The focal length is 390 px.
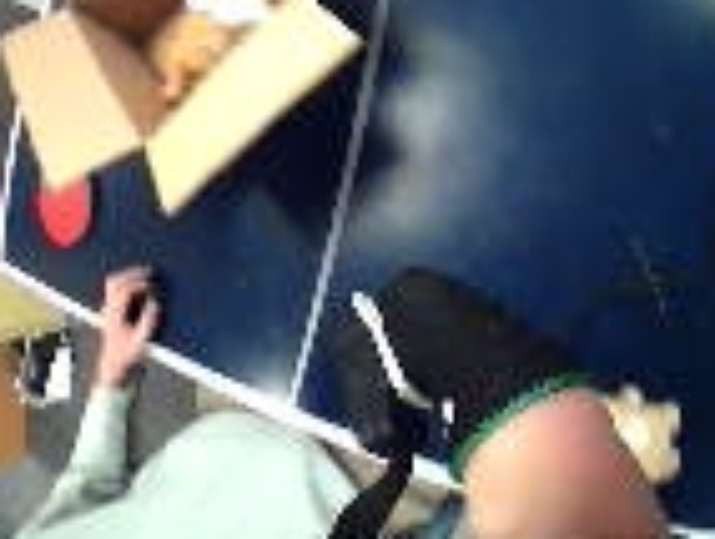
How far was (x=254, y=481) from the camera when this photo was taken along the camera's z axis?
460 millimetres

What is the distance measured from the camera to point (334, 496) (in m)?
0.480

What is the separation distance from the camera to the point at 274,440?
537 mm

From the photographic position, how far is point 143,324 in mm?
493
